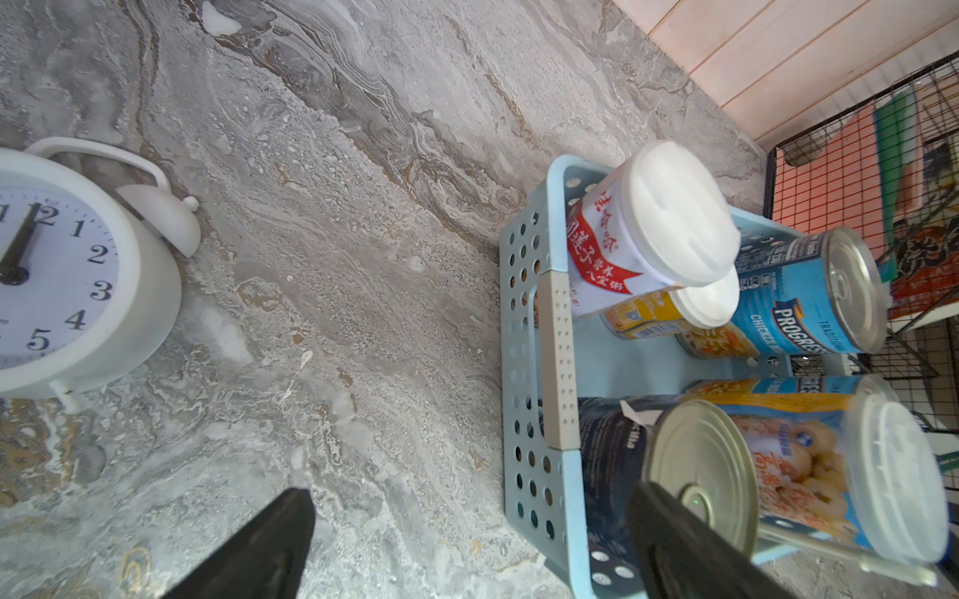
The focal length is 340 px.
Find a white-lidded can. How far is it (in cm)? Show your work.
Pixel: (670, 208)
Edges: (628, 160), (660, 291)
Span in the image = √((660 - 628)² + (291 - 160)²) = 135 px
Actual span ≈ 5.6 cm
Distance from the camera = focal length × actual span / span in the image = 340 × 5.6 / 135 = 14.1 cm
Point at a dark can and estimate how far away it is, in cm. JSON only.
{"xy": [690, 445], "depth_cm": 14.4}
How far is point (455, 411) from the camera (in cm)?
21.5
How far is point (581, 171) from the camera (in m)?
0.188
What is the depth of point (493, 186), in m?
0.261
